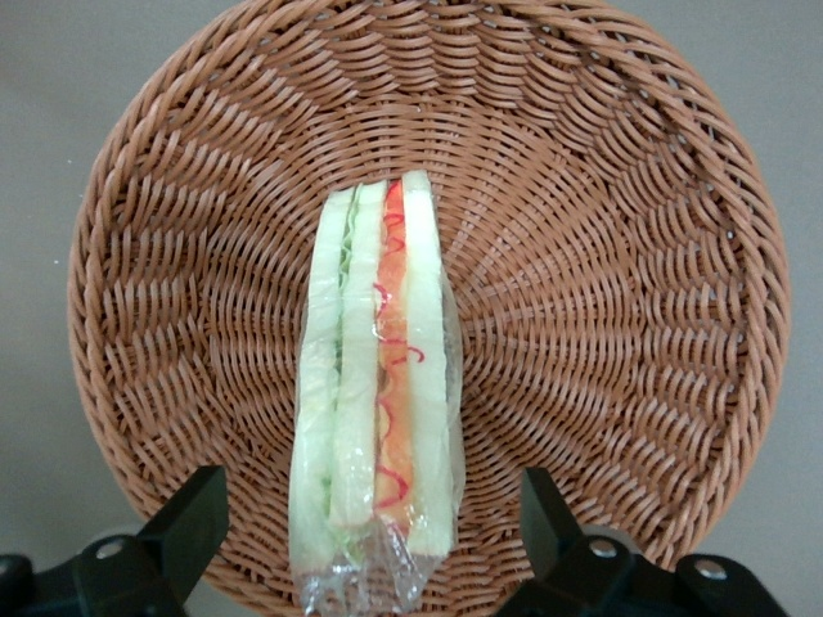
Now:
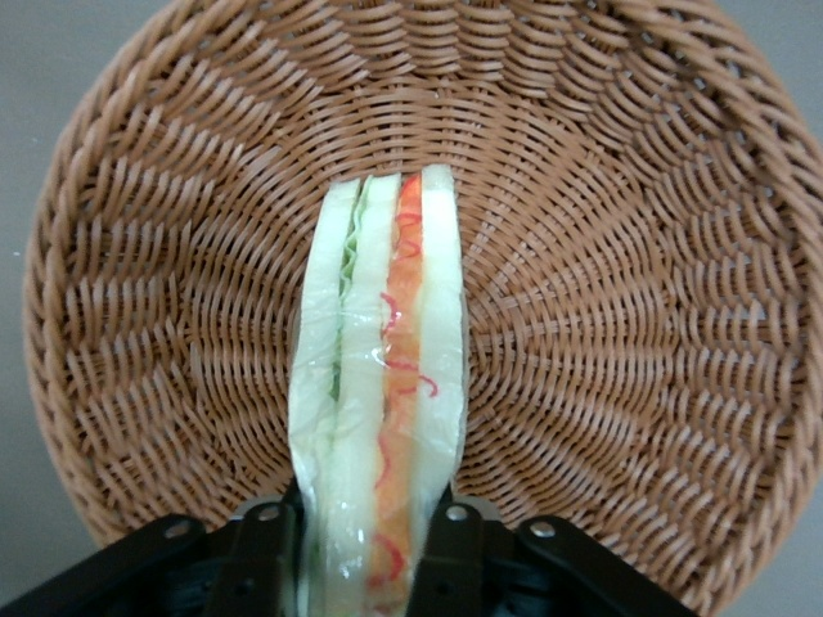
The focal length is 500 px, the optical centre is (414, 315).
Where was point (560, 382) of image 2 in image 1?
[537, 362]
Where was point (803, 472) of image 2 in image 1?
[748, 433]
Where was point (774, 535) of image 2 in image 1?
[726, 489]
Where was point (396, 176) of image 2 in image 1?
[383, 183]
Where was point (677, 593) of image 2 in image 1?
[643, 545]
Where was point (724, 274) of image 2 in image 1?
[679, 260]
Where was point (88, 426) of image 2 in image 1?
[124, 409]
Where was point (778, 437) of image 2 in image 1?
[727, 404]
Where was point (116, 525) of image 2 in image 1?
[151, 494]
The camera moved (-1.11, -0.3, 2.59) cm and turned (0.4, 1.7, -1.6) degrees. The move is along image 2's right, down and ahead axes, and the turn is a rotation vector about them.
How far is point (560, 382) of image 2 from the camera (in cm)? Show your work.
Match in image 1: (537, 362)
Lens distortion: small
Without the rotation = (537, 362) rotated by (-0.4, -1.7, 1.6) degrees = (520, 368)
Shift in x = 520 - 560 = -40 px
Pixels from centre = 520 - 414 = 106 px
Depth = (focal length × move right - pixels from centre × move ahead) / shift = (500 × (-1.11) - 106 × 2.59) / (-40) = (-555 - 274.54) / (-40) = -829.54 / (-40) = 20.7 cm
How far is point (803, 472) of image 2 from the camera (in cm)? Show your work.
Match in image 1: (748, 433)
Lens distortion: small
Without the rotation = (748, 433) rotated by (-0.4, -1.7, 1.6) degrees = (724, 443)
Shift in x = 724 - 803 = -79 px
Pixels from centre = 724 - 414 = 310 px
Depth = (focal length × move right - pixels from centre × move ahead) / shift = (500 × (-1.11) - 310 × 2.59) / (-79) = (-555 - 802.9) / (-79) = -1357.9 / (-79) = 17.2 cm
